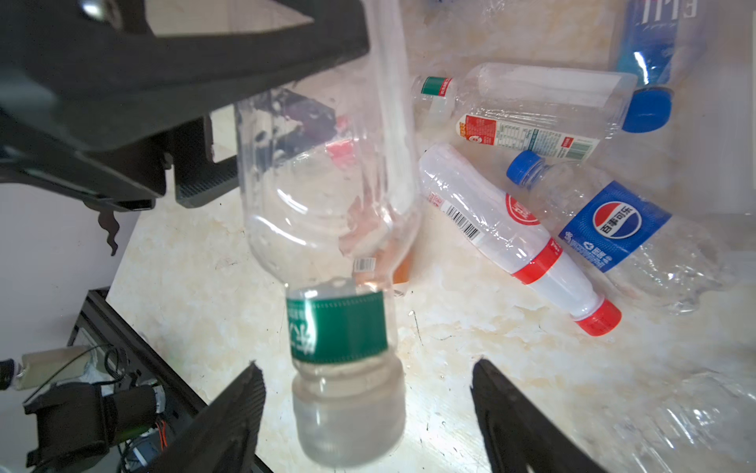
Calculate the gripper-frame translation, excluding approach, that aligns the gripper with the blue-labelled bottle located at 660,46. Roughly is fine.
Right by 24 centimetres and up by 11 centimetres
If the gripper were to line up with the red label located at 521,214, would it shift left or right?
Right
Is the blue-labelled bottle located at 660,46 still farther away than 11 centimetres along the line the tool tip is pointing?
Yep
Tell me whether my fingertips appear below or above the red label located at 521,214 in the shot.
Below
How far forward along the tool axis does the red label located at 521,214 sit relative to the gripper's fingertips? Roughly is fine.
About 14 centimetres
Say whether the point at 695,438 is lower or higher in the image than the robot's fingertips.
Lower
